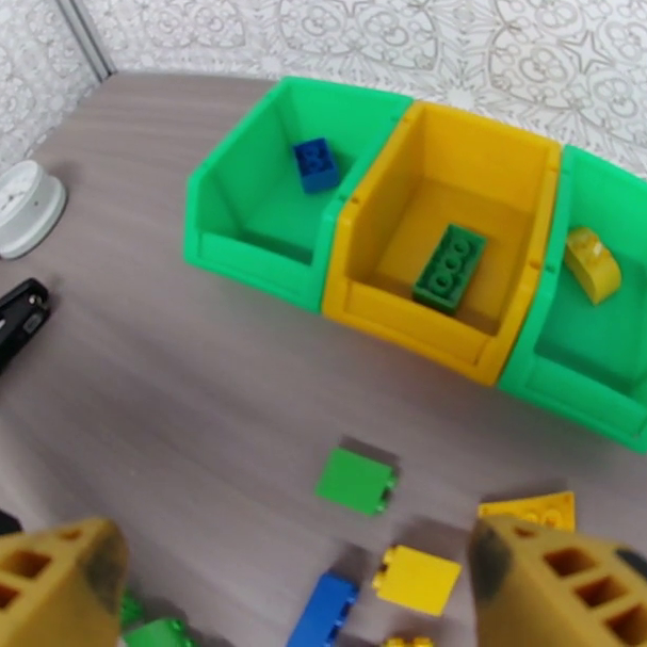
**The green brick seen at (x=442, y=284) or the yellow lego seen at (x=416, y=580): which is closer to the fingertips of the gripper?**
yellow lego

**Imagine someone sliding the green brick seen at (x=442, y=284) over to the blue brick seen at (x=333, y=598). Right or left, in the image?**
left

**Is the green brick seen at (x=442, y=284) down or up from the blue brick seen at (x=333, y=598), going by the image?**
up

